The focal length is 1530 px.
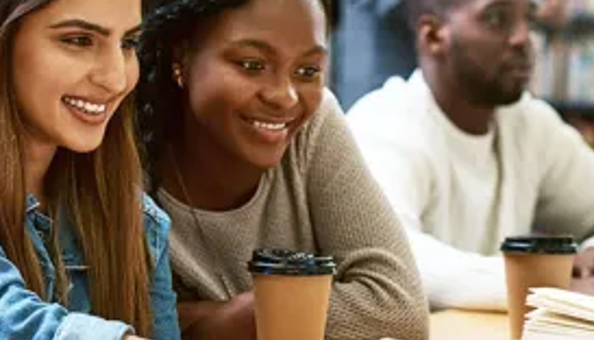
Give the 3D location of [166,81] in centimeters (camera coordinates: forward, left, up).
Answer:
(206, 18, 12)

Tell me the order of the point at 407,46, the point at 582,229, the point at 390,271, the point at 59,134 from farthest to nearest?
the point at 407,46 → the point at 582,229 → the point at 390,271 → the point at 59,134

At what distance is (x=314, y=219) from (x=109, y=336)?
71 centimetres

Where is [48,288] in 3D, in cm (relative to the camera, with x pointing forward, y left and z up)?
(167, 27, -13)

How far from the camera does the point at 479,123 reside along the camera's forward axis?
10.5 feet

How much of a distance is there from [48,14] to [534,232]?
1855 millimetres

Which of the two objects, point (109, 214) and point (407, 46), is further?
point (407, 46)

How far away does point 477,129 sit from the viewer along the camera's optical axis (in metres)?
3.19

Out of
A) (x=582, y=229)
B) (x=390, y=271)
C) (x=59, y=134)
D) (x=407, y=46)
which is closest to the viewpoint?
(x=59, y=134)

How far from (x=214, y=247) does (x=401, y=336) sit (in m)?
0.28

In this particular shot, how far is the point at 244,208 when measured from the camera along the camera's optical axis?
80.6 inches

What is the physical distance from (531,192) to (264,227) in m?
1.27

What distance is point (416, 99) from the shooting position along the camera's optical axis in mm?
3118

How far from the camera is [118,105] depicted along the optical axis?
1773mm

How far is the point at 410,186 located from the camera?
2.83 m

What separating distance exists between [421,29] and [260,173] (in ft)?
4.38

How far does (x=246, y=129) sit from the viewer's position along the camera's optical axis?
1.96 m

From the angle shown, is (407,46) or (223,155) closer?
(223,155)

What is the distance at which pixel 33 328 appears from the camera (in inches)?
55.9

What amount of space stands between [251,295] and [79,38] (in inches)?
14.8

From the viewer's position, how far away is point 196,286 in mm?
2000

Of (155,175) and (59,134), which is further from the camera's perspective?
(155,175)

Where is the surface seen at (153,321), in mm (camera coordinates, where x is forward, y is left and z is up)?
(1789, 168, -177)
